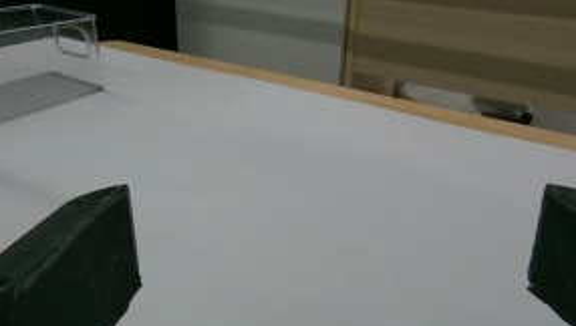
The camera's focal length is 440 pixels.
[INFO] the surface at 226,3 distance to camera: 5.5 ft.
[INFO] Euclidean the surface at 313,266–the surface at 226,45: 5.4 ft.
[INFO] Euclidean distance the surface at 168,256 to the surface at 226,3: 5.2 ft.
[INFO] point-to-point distance the surface at 210,17–the surface at 399,27: 2.5 ft.
[INFO] the surface at 210,17 z distance from camera: 5.7 ft.
[INFO] shallower of the surface at 365,47 and the surface at 168,256: The surface at 168,256.
[INFO] farther target (the surface at 226,45, the surface at 399,27): The surface at 226,45.
[INFO] viewer distance to the surface at 313,266: 0.8 ft.
